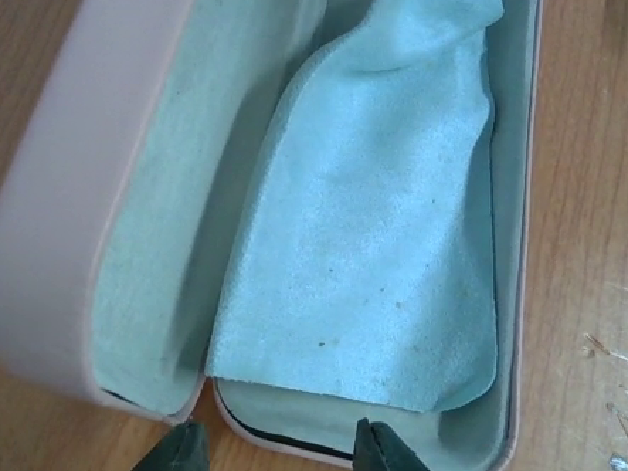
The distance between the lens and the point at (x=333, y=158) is 14.0 cm.
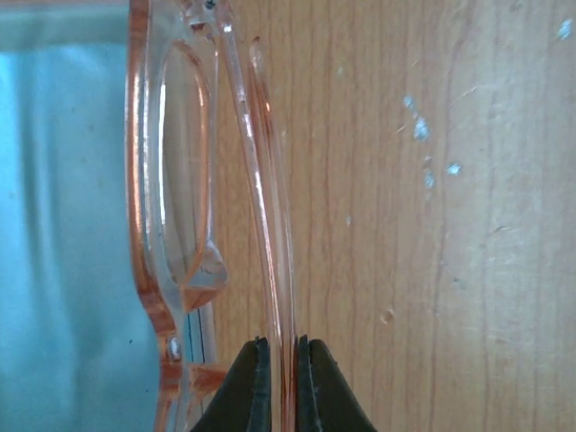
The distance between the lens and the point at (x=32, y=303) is 11.4 cm.
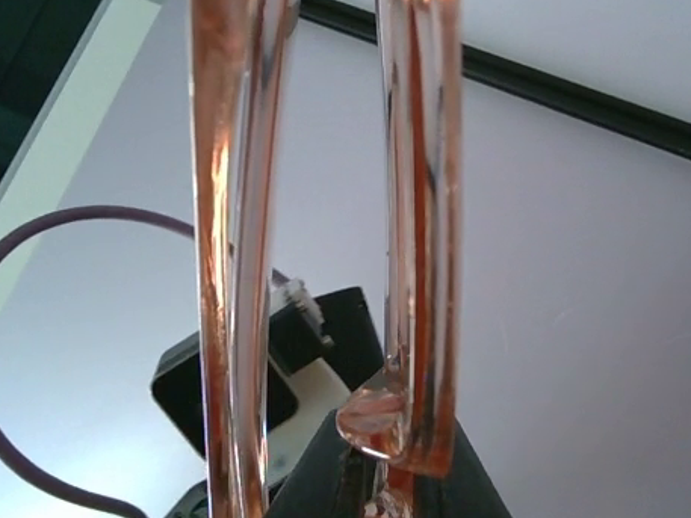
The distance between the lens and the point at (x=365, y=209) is 71.3 cm.
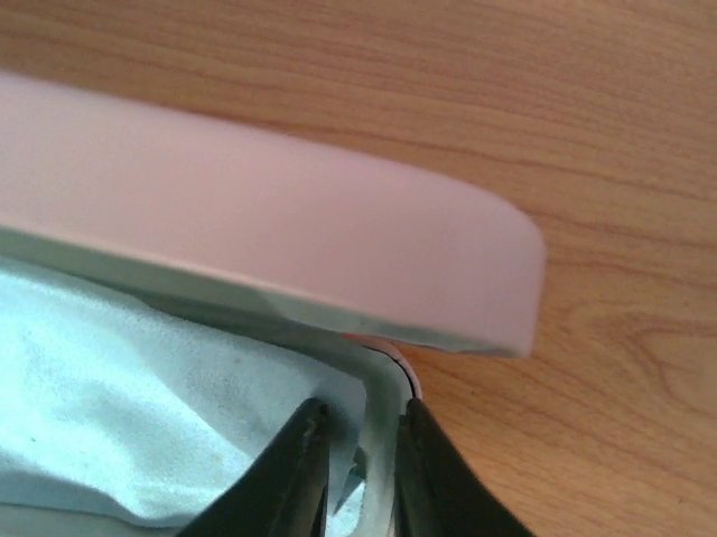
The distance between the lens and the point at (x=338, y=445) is 10.3 cm.
